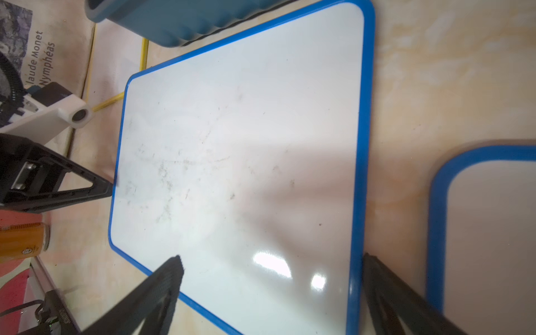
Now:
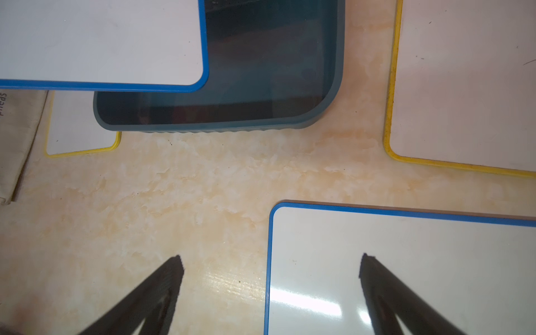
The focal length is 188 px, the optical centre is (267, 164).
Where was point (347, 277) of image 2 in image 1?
out of view
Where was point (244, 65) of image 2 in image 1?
out of view
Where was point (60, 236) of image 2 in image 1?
[90, 208]
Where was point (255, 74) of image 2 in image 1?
out of view
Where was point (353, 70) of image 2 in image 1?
out of view
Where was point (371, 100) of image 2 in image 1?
out of view
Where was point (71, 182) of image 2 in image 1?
[100, 145]
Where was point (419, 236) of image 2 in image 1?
out of view
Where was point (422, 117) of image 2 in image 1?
out of view
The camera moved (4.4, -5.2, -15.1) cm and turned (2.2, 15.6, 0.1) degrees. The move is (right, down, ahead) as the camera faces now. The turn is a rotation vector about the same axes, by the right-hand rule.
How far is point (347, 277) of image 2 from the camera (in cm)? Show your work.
Match in image 1: out of view, so can't triangulate
Depth ≈ 22.5 cm
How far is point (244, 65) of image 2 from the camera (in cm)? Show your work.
Match in image 1: out of view, so can't triangulate
Depth ≈ 29.8 cm
